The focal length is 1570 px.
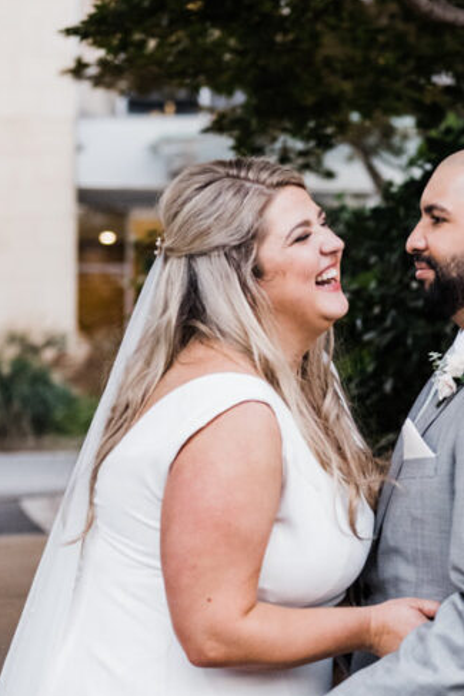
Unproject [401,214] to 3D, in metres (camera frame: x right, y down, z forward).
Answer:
(0.75, -0.59, 6.96)

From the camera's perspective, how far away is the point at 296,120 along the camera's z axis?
789cm

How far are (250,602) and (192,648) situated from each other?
124mm

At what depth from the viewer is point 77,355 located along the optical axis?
24.7 meters

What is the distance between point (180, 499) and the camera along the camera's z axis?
2.55 metres

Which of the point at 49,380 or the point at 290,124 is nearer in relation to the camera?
the point at 290,124

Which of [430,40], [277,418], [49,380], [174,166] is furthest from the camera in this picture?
[174,166]

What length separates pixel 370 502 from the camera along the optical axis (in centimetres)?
286

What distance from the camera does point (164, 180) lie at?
96.3 feet

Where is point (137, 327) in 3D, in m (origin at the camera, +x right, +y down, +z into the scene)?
(-0.18, -0.04, 2.94)

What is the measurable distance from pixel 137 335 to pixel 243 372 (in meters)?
0.31

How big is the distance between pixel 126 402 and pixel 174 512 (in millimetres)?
317

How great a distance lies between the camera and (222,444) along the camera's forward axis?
2.56 m

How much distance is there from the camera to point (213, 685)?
2.66 metres

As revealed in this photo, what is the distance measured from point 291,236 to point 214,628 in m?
0.73

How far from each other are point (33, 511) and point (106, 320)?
1680cm

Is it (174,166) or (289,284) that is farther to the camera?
(174,166)

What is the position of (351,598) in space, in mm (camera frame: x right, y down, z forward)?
(229, 478, 2982)

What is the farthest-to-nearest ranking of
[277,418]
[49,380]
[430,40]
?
[49,380] > [430,40] > [277,418]

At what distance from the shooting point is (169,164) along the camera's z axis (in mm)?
29710

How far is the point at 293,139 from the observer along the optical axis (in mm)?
8688

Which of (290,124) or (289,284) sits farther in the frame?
(290,124)

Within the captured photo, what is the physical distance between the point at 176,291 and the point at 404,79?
16.6ft
